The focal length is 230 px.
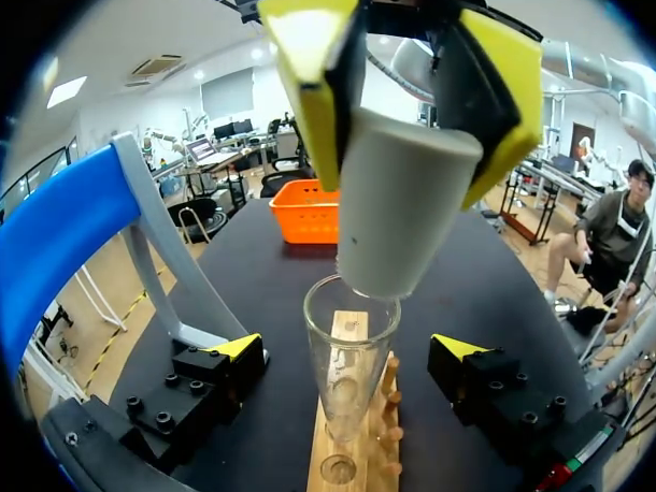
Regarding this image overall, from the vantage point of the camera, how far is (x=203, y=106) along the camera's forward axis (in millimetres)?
4608

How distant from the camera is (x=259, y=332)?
0.281 metres

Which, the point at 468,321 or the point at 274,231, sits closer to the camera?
the point at 468,321

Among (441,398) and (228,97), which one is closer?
(441,398)

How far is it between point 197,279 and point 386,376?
18.5cm

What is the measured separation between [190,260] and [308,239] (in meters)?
0.287

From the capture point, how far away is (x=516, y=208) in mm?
2332

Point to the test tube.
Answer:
[350,357]

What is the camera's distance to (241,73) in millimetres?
4079

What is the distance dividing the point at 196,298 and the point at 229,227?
39.4cm

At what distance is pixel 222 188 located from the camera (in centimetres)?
255.7

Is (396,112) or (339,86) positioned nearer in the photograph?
(339,86)

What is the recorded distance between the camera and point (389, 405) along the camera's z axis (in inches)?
5.48

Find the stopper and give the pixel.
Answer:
[403, 201]

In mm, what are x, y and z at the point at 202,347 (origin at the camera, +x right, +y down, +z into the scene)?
(-166, 129, 244)

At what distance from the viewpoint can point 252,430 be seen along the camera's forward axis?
169 millimetres

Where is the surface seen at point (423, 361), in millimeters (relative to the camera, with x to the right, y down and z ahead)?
(109, 135, 225)

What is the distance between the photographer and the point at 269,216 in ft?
1.877

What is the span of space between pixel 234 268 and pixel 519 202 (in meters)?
3.782
